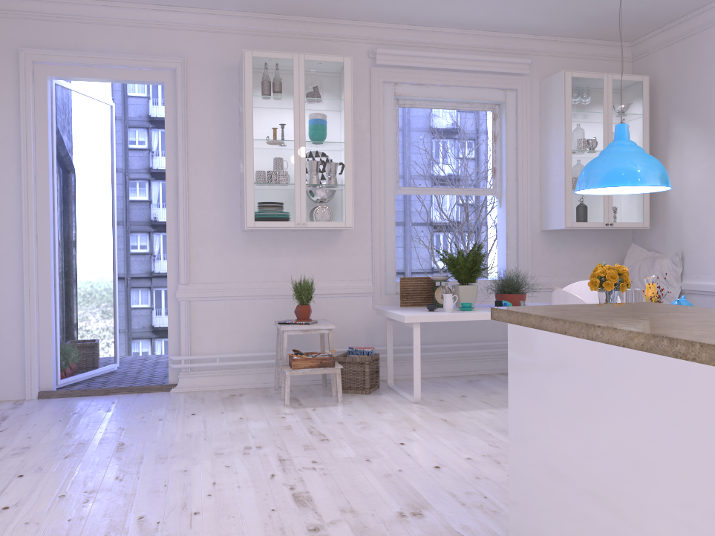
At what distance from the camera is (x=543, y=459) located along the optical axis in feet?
6.62

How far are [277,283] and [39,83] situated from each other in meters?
2.30

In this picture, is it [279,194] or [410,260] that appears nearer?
[279,194]

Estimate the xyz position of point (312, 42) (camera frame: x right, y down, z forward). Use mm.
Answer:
(-366, -1820, 5314)

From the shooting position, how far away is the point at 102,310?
5738 millimetres

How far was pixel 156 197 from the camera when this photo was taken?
325 inches

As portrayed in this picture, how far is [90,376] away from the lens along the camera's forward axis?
220 inches

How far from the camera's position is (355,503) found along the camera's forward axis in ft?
8.99

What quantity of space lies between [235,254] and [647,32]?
399 cm

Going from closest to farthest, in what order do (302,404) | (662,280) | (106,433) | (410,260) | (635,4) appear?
(106,433), (302,404), (635,4), (662,280), (410,260)

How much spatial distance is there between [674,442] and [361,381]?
3.53 meters

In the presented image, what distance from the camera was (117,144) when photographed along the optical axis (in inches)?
320

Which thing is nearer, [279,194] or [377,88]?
[279,194]

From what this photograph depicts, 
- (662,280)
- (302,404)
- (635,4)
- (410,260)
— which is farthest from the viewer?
(410,260)

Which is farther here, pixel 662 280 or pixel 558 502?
pixel 662 280

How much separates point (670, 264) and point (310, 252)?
303cm

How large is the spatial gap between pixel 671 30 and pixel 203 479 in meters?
5.09

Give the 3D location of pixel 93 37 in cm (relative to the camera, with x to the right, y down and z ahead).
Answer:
(-197, -172, 492)

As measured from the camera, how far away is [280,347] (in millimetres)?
5062

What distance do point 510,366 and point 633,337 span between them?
2.19ft

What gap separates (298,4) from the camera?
496 centimetres

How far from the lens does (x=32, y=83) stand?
15.8 feet

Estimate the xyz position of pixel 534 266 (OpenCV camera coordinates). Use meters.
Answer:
(1.56, -0.01, 5.82)
